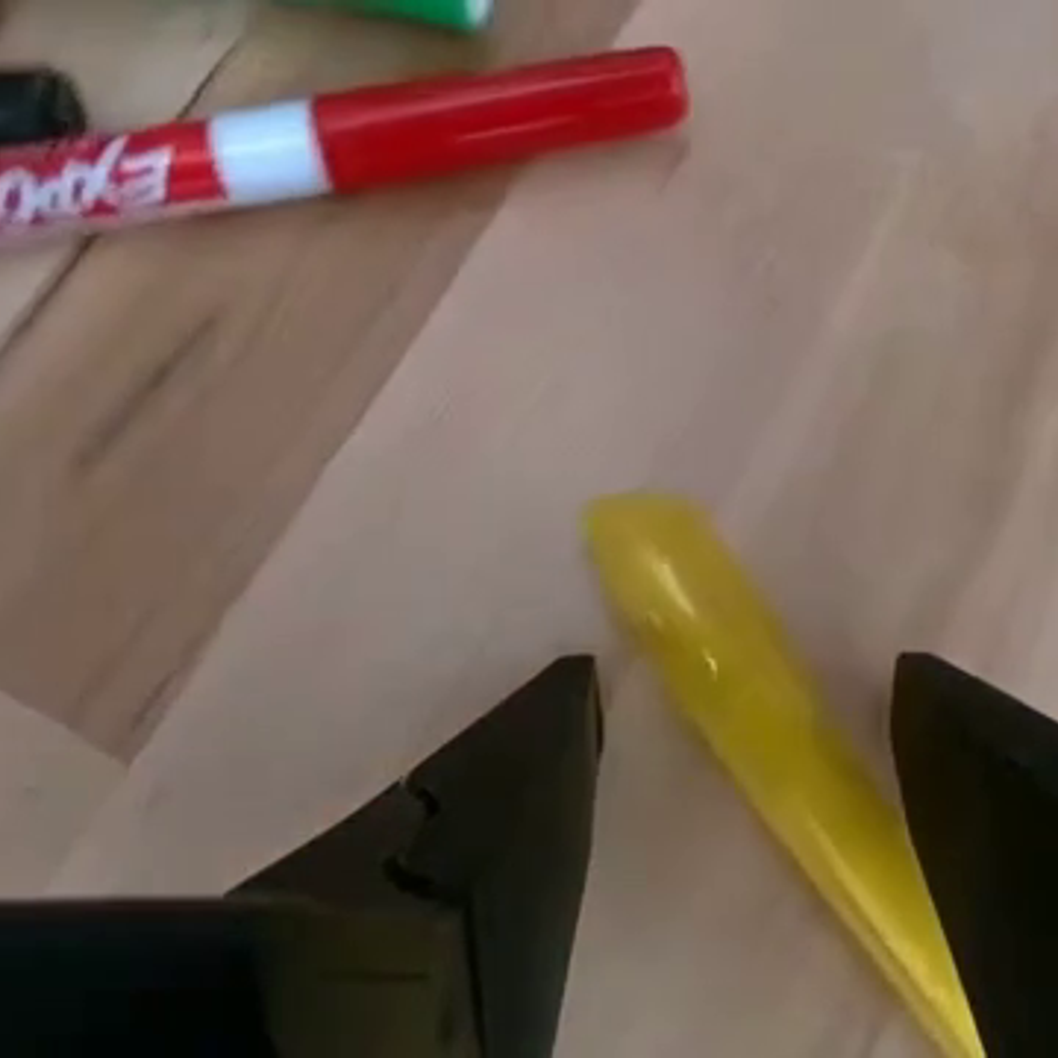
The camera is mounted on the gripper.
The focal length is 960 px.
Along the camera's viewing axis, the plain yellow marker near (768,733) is 107 millimetres out.
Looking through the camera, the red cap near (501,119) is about 117 millimetres away.
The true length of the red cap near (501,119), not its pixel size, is 45 millimetres.
